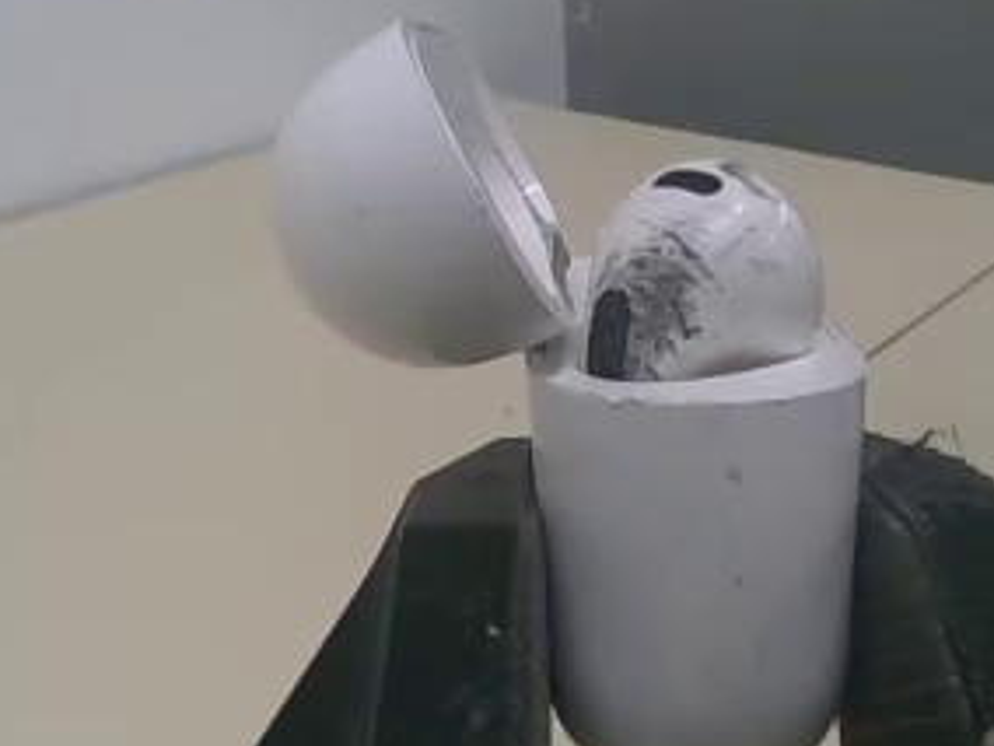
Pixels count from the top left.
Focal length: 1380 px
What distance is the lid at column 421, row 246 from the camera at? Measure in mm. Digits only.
75
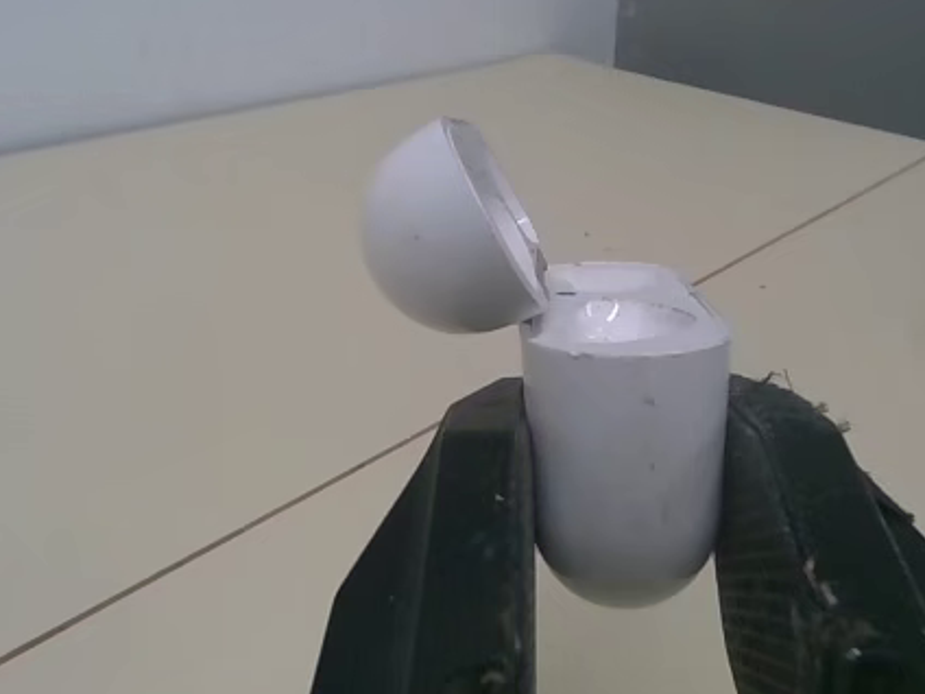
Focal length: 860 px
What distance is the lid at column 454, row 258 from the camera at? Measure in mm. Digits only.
77
